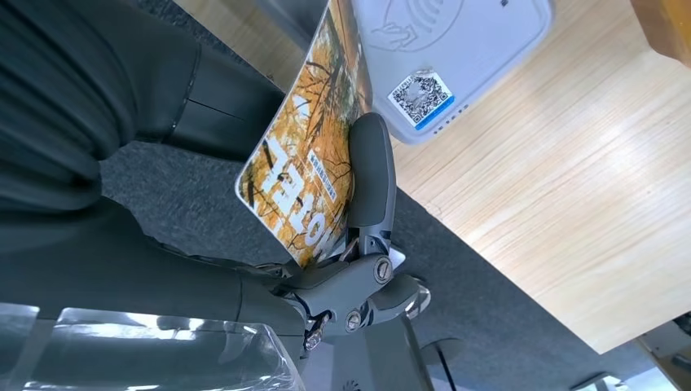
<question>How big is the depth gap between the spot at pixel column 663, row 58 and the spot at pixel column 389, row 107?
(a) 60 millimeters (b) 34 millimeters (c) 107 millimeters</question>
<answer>b</answer>
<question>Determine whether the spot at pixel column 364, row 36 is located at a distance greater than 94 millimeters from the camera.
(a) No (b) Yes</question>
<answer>b</answer>
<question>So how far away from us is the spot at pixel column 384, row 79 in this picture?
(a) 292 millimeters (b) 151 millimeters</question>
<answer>b</answer>
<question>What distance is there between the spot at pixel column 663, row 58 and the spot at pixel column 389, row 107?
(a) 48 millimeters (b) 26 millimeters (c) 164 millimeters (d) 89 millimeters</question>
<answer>c</answer>
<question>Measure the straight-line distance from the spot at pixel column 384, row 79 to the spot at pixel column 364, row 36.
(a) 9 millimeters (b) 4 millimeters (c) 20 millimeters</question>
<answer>c</answer>
